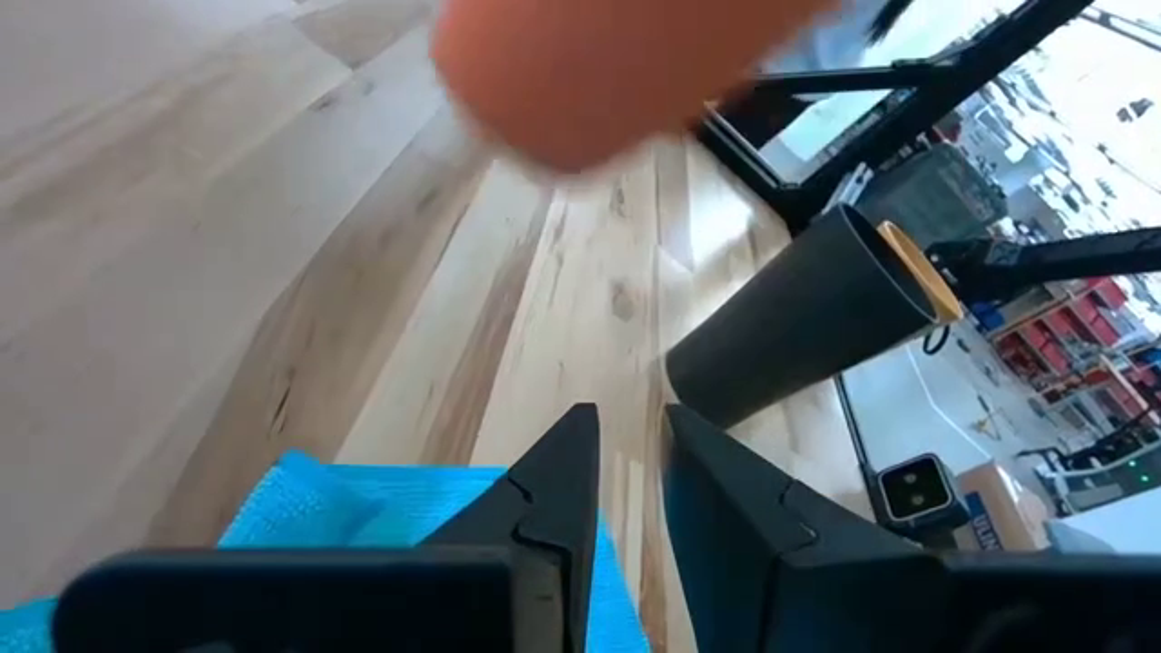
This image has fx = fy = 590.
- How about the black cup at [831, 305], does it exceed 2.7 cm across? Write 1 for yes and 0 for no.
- 1
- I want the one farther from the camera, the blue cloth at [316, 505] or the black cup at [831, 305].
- the black cup
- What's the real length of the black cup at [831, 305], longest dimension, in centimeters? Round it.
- 14 cm
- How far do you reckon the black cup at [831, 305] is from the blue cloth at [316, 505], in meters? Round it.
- 0.24 m
